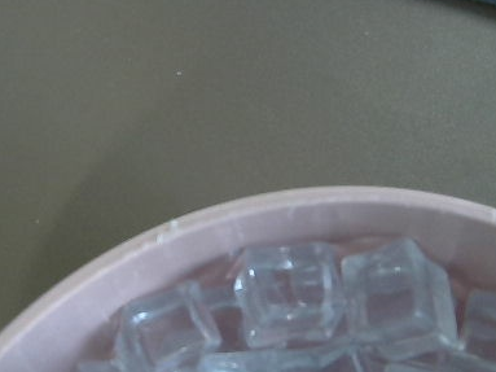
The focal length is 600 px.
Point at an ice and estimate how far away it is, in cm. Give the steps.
Position in the image: (286, 287)
Edge pixels: (238, 299), (341, 289)
Apparent span = √((341 − 238)² + (299 − 289)²) = 103 px
Physical span ≈ 2.6 cm
Depth = focal length × physical span / apparent span = 600 × 2.6 / 103 = 15.1 cm
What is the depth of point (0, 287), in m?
0.22
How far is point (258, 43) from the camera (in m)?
0.23
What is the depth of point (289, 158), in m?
0.23
